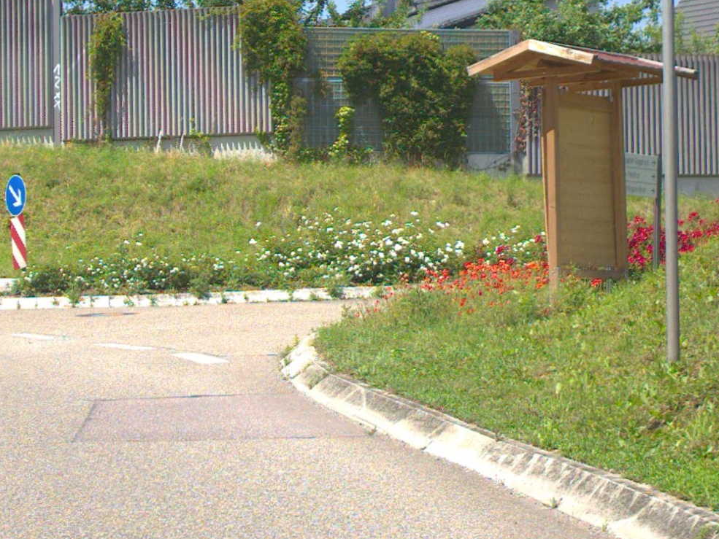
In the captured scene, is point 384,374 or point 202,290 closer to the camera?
point 384,374

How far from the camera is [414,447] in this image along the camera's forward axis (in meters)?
15.3

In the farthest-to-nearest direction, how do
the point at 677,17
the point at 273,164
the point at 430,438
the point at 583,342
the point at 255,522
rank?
the point at 677,17
the point at 273,164
the point at 583,342
the point at 430,438
the point at 255,522

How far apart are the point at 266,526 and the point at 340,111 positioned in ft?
134

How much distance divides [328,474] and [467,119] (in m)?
39.0

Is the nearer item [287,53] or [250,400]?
[250,400]

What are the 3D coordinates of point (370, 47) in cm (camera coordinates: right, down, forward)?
(22, -464, 5238)

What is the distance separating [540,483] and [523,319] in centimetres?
1005

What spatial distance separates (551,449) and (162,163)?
38030mm

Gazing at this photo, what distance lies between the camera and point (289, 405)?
18191 mm

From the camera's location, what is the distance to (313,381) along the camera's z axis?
19855 mm

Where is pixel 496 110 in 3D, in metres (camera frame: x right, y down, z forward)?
(2.90, -3.34, 52.94)

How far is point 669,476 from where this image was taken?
1181cm

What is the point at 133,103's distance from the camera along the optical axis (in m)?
53.0

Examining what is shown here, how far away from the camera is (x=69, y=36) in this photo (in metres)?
53.5

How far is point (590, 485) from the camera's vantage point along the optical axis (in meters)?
12.2

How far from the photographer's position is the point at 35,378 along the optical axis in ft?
68.4

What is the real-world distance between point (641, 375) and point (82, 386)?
513 cm

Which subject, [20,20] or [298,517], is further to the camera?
[20,20]

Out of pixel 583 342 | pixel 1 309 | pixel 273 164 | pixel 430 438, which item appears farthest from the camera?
pixel 273 164

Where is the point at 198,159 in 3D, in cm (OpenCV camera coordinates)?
(-331, -226, 5147)

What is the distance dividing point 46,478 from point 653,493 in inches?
150

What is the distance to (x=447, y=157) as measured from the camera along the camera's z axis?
52344 mm
